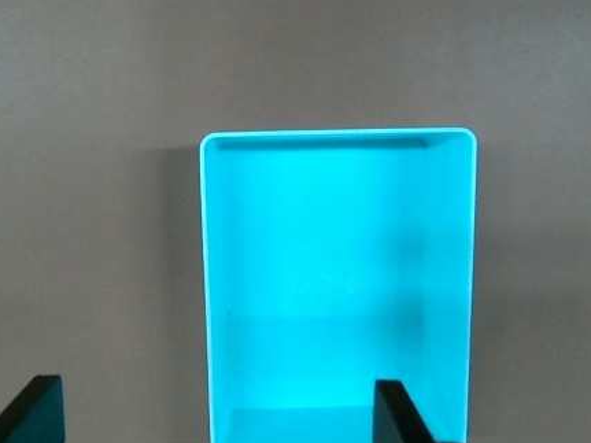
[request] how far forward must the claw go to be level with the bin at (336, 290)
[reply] 15.5 inches.
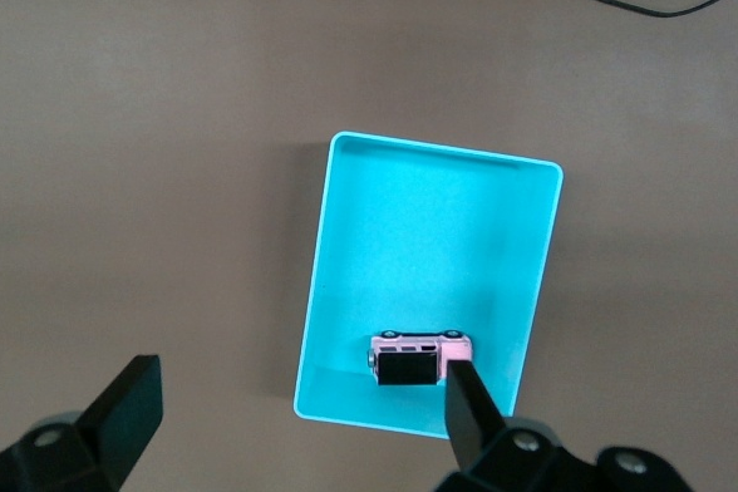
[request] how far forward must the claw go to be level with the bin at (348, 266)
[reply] 17.2 inches.
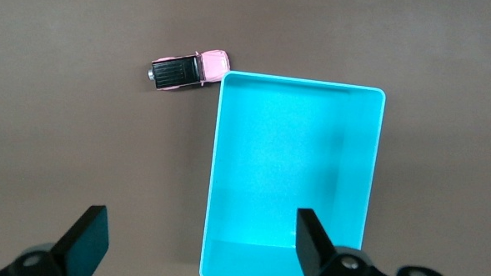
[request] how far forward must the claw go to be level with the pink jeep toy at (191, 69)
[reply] 14.7 inches.
